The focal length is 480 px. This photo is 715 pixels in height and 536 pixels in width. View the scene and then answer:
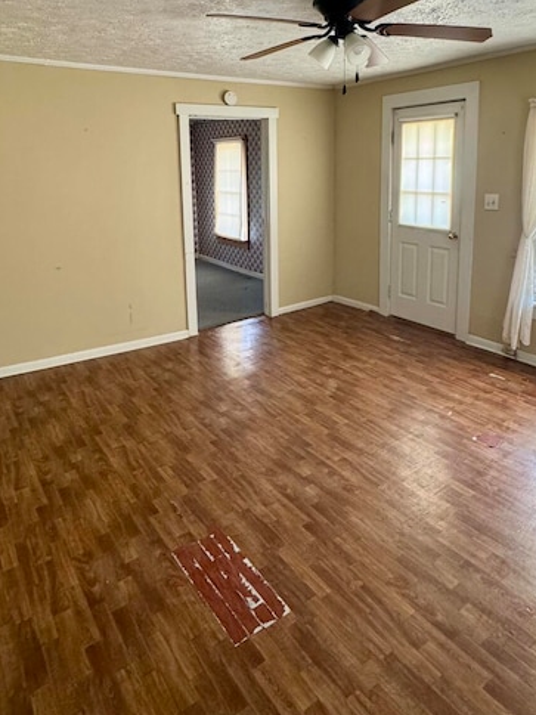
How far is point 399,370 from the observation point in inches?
150

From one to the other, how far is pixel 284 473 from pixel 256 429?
18.7 inches

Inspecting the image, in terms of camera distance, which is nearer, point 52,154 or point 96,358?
point 52,154

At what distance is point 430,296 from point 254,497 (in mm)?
2807

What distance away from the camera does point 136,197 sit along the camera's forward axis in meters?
4.03

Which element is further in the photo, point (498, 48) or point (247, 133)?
point (247, 133)

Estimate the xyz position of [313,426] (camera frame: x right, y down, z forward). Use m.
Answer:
(0.30, 0.38, 3.10)

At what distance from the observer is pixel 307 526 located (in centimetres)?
234

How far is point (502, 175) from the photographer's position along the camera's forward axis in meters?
3.47

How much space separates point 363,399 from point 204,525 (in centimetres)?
145

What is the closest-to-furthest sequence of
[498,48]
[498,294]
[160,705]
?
[160,705] → [498,48] → [498,294]

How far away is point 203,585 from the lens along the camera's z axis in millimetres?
2088

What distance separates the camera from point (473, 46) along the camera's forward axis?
297cm

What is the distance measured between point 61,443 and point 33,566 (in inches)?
36.9

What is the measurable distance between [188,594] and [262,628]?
0.32 m

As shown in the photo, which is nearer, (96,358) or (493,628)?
(493,628)

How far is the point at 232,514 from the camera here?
2432 millimetres

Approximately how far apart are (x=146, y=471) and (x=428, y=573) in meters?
1.48

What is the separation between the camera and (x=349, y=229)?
511cm

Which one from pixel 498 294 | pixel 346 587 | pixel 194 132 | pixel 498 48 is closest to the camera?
pixel 346 587

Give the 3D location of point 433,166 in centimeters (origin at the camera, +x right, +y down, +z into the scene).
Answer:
(154, -178, 402)

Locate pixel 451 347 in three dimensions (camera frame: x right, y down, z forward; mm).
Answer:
(1619, -124, 4140)

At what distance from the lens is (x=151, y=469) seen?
9.20 ft
